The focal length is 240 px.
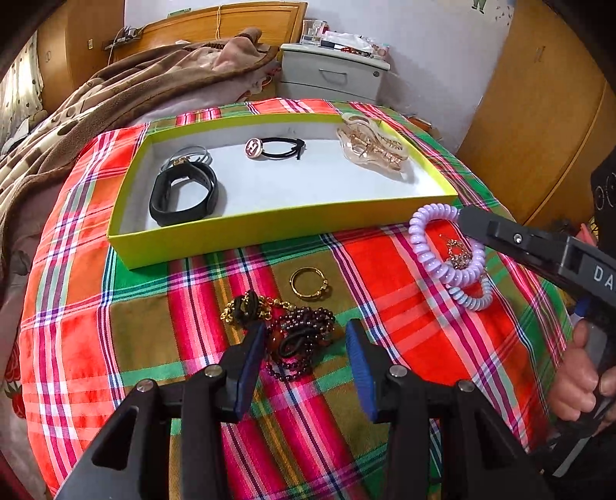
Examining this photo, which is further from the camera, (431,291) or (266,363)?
(431,291)

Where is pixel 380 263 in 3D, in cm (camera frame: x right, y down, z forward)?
(5.3, -0.1, 16.0)

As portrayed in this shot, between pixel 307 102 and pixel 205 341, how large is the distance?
368 mm

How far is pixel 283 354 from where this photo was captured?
0.110 meters

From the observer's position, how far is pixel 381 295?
0.147m

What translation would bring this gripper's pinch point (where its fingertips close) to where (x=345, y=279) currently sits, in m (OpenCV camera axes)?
(0.026, -0.025, 0.018)

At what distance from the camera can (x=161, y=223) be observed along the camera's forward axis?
14.7cm

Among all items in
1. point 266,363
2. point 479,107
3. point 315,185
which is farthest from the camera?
point 479,107

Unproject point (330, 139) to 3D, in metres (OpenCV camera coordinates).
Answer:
(0.031, -0.149, 0.253)

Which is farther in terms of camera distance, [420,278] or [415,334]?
[420,278]

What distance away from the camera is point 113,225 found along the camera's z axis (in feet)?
0.374

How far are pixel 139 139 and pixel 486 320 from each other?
41.8cm

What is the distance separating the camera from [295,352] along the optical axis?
0.111 meters

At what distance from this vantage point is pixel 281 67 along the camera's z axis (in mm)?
651

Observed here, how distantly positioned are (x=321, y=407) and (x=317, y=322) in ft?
0.149

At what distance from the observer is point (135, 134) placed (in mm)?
225

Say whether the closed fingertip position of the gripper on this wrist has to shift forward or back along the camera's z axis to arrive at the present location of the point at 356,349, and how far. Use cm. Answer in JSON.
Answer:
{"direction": "back", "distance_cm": 3.4}

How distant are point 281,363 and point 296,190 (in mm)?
135

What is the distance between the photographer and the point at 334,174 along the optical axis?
0.689 feet

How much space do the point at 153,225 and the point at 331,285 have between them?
0.139 m

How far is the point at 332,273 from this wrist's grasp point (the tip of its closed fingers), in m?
0.039

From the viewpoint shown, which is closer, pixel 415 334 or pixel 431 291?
pixel 415 334

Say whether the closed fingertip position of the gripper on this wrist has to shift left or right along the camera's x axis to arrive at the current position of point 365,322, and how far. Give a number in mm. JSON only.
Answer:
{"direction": "right", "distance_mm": 37}

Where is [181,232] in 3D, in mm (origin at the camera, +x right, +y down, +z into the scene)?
(-70, -18, 121)

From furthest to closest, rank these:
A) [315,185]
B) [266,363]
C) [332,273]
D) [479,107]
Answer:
[479,107], [315,185], [332,273], [266,363]

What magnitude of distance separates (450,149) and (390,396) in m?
1.536

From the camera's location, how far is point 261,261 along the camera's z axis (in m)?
0.147
